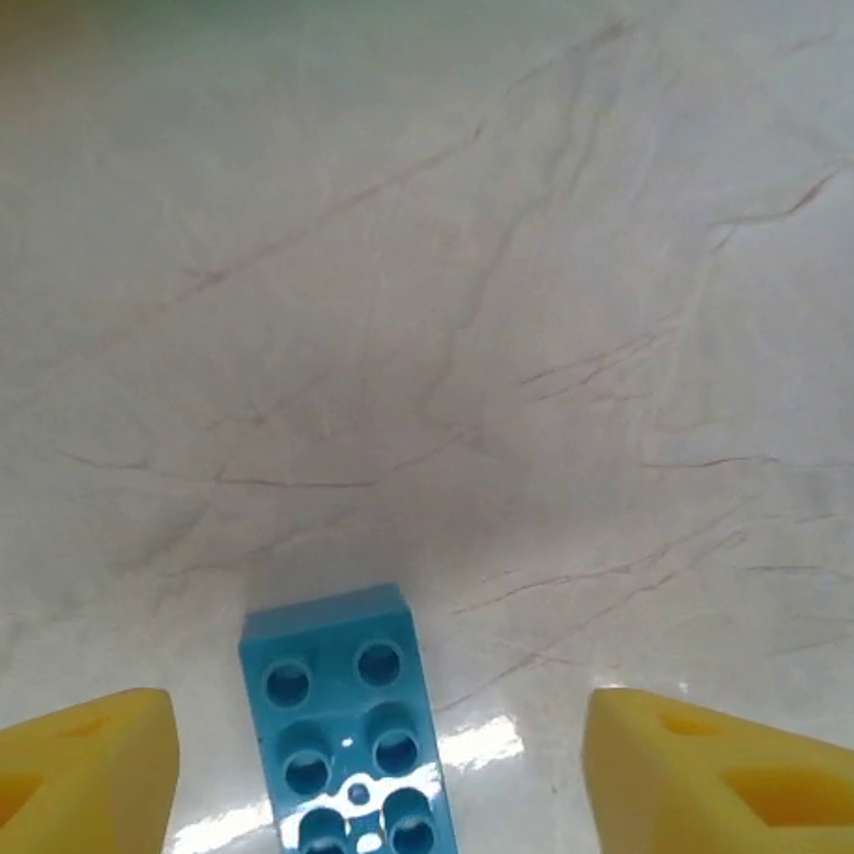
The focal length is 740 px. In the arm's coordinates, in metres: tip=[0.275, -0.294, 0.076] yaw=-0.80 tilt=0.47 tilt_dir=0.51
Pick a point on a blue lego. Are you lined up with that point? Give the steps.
Blue lego: at (333, 664)
Spot straight below the gripper: (350, 649)
Offset right in the picture: about -0.004 m
Offset up in the picture: about -0.002 m
Picture right, in the arm's axes = (cos(yaw), sin(yaw)) = (cos(-0.80), sin(-0.80)) = (0.697, -0.717)
Picture up, in the arm's axes = (-sin(yaw), cos(yaw)) = (0.717, 0.697)
Move = offset right * picture right + offset up * picture up = -0.004 * (0.697, -0.717) + (-0.002) * (0.717, 0.697) = (-0.004, 0.001) m
Target = tip + move = (0.275, -0.294) + (-0.004, 0.001) = (0.271, -0.293) m
Length of the move = sqrt((-0.004)^2 + 0.001^2) = 0.004 m
Lined up (within 0.02 m)? 0.004 < 0.02, so yes
